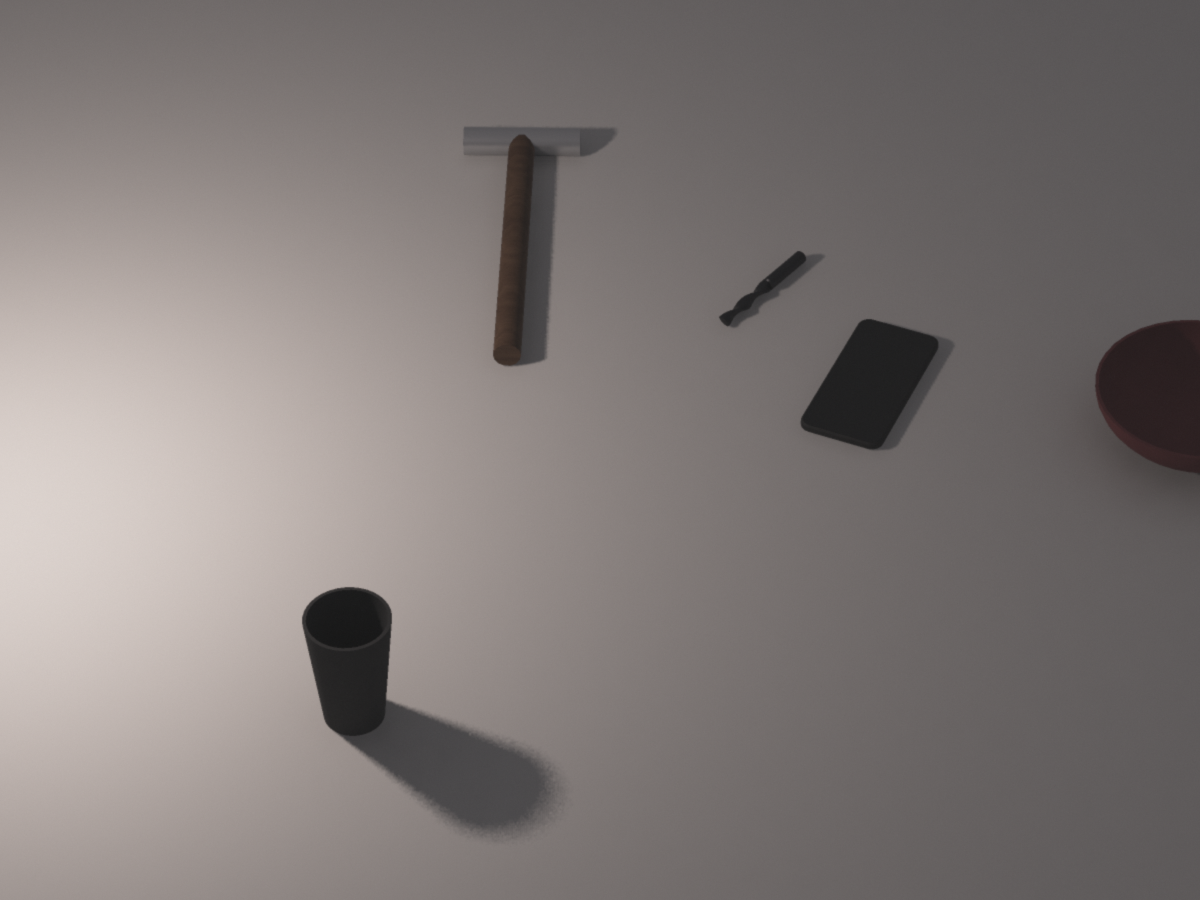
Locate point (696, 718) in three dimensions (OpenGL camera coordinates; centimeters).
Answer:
(7.8, -21.6, -302.2)

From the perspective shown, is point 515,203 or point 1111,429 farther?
point 515,203

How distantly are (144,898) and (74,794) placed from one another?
4.96 inches

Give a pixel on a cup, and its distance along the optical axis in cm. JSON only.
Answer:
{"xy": [349, 657], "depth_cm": 293.7}

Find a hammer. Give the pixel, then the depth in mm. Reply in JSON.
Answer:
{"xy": [516, 216], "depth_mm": 3456}

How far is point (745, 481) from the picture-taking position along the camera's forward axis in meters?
3.227

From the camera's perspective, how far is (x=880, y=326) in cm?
336.3

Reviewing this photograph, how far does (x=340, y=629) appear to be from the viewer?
3004 millimetres

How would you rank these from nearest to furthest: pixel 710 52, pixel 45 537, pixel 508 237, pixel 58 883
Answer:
1. pixel 58 883
2. pixel 45 537
3. pixel 508 237
4. pixel 710 52

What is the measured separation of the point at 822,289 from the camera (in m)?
3.415

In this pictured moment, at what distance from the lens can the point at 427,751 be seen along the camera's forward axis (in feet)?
9.838

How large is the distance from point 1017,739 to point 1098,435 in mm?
373

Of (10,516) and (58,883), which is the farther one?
(10,516)

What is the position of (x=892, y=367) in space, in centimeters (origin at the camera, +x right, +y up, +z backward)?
(25.8, 7.3, -332.2)

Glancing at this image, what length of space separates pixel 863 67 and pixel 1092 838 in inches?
39.65

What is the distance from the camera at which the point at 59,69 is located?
12.046ft

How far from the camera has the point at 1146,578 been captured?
3135 mm

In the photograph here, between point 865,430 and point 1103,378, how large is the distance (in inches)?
8.33

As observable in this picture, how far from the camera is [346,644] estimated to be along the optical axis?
118.67 inches
